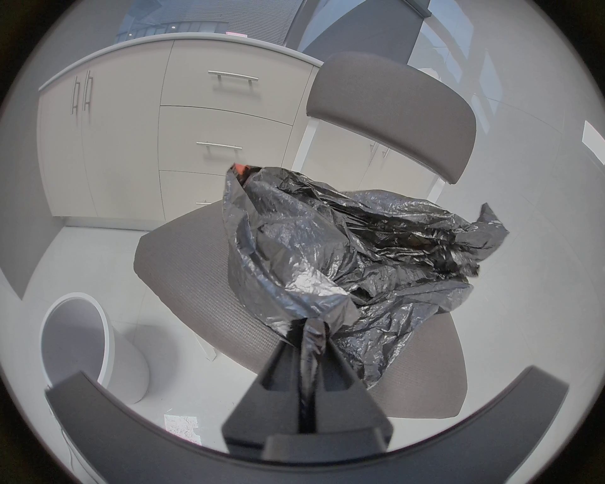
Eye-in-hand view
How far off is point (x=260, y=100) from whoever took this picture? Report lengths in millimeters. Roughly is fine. 401 millimetres
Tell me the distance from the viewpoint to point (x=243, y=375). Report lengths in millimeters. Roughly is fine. 369 millimetres
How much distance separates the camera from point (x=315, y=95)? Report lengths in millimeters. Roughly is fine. 287 millimetres
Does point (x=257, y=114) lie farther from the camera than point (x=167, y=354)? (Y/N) Y
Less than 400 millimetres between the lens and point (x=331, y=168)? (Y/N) N
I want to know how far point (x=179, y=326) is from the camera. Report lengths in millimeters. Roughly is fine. 401 millimetres
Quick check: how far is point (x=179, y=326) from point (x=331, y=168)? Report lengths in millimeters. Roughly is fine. 794 millimetres
